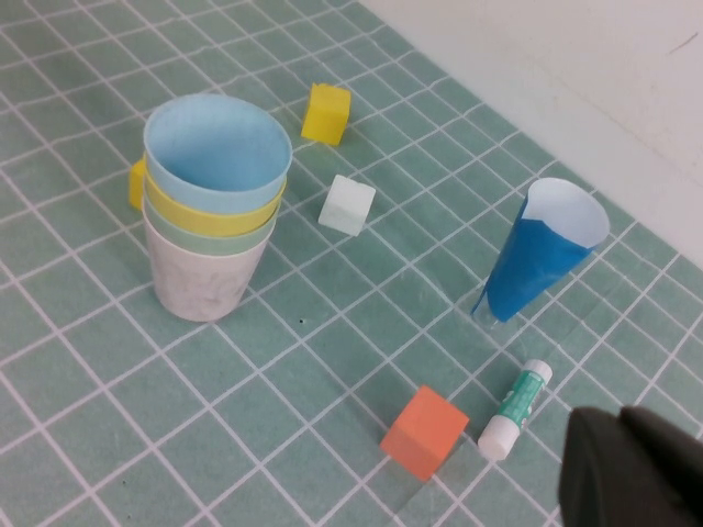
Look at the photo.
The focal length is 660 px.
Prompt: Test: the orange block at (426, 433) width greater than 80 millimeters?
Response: Nope

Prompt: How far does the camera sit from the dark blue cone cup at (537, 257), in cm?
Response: 41.7

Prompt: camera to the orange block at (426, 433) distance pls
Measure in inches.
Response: 15.4

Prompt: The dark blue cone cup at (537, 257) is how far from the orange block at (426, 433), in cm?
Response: 13.0

